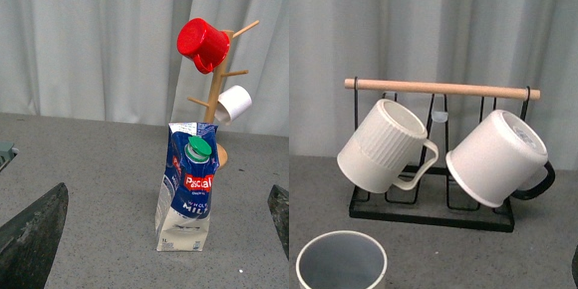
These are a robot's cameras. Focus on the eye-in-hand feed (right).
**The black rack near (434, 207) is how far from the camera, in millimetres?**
~580 millimetres

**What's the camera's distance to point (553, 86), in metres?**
~0.680 metres

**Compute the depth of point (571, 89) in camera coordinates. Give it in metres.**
~0.670 metres

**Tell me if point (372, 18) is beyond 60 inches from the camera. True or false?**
false

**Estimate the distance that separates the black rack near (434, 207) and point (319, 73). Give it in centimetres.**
~27.4 centimetres

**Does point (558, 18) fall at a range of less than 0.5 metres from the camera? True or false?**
false

